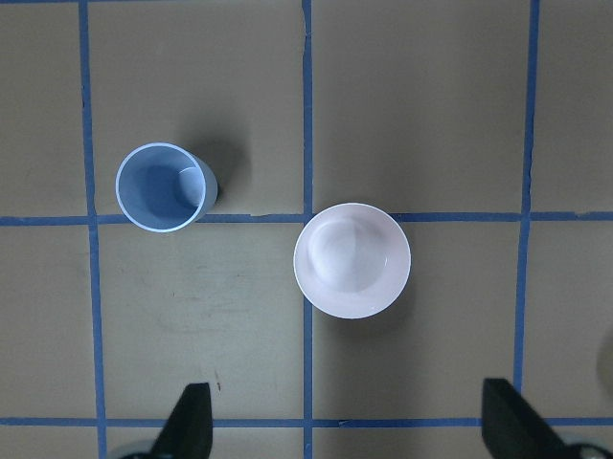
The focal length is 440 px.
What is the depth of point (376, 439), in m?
0.512
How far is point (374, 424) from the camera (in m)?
0.510
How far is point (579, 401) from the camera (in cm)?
50.7
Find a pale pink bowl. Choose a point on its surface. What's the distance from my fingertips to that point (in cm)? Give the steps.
Where the fingertips would meet: at (343, 390), depth ≈ 16.0 cm
Pale pink bowl: at (352, 258), depth ≈ 49.1 cm
Ahead = object depth - fingertip depth = 49.1 - 16.0 = 33.1 cm
Right of the fingertips ≈ 3.6 cm
Down from the fingertips ≈ -2.7 cm
Straight-line distance = √(ahead² + right² + down²) = √(33.1² + 3.6² + (-2.7)²) = 33.4 cm
